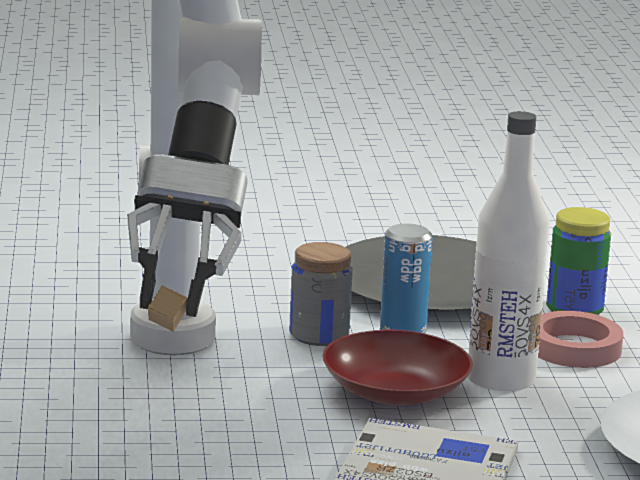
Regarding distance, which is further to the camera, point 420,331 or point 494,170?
point 494,170

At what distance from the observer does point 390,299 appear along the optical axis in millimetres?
2331

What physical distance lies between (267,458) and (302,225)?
0.677 metres

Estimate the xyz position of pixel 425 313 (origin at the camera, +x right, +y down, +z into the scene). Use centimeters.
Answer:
(11.9, 8.3, 234.5)

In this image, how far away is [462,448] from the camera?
2091 mm

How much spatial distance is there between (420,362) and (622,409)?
0.777 feet

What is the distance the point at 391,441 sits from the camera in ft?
6.886

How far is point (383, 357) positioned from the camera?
2291 mm

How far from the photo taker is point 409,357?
2.291 metres

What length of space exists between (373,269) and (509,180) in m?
0.402

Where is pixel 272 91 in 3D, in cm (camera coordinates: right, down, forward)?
(-7.5, -23.4, 327.4)

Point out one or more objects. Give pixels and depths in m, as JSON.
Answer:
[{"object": "can", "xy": [406, 278], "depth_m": 2.315}]

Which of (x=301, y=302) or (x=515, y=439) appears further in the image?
(x=301, y=302)

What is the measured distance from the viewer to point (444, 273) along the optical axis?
256.0 cm

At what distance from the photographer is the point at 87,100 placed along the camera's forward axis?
10.456ft

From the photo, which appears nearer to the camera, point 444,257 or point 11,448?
point 11,448

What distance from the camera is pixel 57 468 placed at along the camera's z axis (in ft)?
6.683

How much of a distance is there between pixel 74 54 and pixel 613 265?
3.827ft
